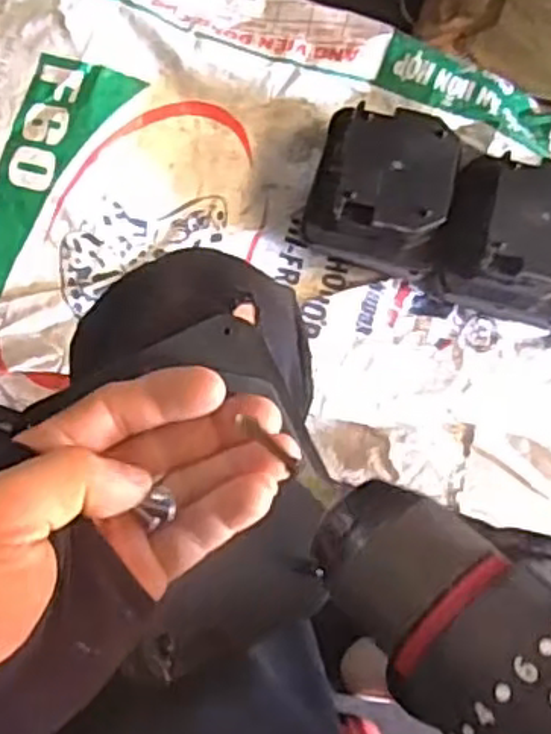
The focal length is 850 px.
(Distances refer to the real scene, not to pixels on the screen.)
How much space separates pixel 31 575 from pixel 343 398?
2.047ft

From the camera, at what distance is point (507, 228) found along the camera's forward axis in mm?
808

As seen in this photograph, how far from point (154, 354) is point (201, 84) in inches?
21.23

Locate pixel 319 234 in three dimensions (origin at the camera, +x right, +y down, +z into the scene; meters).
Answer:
(0.038, -0.129, 0.826)

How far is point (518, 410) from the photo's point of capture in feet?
2.87

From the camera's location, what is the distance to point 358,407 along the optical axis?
86.2 cm

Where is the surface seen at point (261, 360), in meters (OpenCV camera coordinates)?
(-0.009, -0.004, 0.424)

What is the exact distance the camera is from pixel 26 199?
2.765 feet

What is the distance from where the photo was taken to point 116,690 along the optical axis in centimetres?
42.8

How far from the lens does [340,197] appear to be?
802mm

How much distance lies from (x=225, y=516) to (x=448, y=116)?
26.73 inches

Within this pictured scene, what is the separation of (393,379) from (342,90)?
30.1cm

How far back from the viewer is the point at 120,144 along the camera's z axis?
2.826ft

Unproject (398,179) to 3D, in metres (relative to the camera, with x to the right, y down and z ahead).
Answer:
(0.109, -0.174, 0.799)

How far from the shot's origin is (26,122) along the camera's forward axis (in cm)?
84.7

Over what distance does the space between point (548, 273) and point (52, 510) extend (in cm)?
64.0

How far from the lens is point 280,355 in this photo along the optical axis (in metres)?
0.44

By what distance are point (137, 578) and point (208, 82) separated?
68.5 cm
